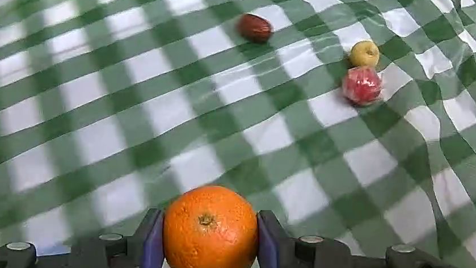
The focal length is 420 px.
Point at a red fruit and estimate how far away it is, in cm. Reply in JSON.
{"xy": [362, 84], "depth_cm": 32.8}
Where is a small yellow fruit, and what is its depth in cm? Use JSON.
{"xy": [365, 54], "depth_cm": 34.9}
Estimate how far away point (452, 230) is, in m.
0.267
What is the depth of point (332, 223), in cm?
27.9
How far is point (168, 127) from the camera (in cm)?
33.9
